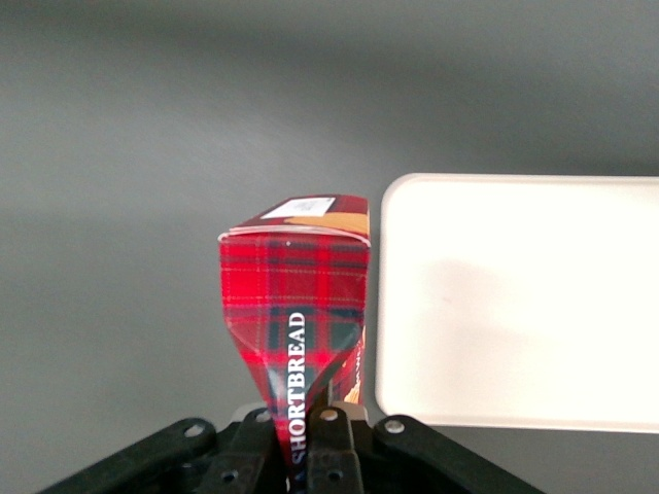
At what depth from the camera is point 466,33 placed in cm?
38.1

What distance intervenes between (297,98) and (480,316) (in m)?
0.293

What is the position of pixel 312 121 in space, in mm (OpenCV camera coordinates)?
(-20, -131, 402)

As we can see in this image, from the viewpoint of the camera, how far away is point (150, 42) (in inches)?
15.70

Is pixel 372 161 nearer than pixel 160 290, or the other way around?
pixel 372 161

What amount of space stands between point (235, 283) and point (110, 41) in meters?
0.416

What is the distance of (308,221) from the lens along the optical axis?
4.68 inches

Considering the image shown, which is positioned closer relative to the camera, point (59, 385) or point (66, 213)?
point (66, 213)

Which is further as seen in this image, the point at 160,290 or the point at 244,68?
the point at 160,290

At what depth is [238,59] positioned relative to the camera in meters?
0.397

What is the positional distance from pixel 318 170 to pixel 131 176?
0.652 ft

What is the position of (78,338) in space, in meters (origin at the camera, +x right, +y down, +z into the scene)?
(-0.288, 0.097, 0.451)

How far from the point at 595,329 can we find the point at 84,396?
1.872ft

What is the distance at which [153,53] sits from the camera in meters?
0.400

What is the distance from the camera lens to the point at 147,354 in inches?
17.69

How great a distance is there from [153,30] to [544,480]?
0.637 m

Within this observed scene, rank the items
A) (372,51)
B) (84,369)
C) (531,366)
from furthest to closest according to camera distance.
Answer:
(84,369) > (531,366) > (372,51)

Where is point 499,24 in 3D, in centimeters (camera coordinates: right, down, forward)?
(16.0, -21.8, 37.8)

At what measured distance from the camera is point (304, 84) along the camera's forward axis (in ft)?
1.301

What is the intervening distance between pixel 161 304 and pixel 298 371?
14.88 inches

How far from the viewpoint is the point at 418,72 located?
1.276 ft

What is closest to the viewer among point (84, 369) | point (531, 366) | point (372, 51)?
point (372, 51)

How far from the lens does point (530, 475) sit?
44.7 centimetres
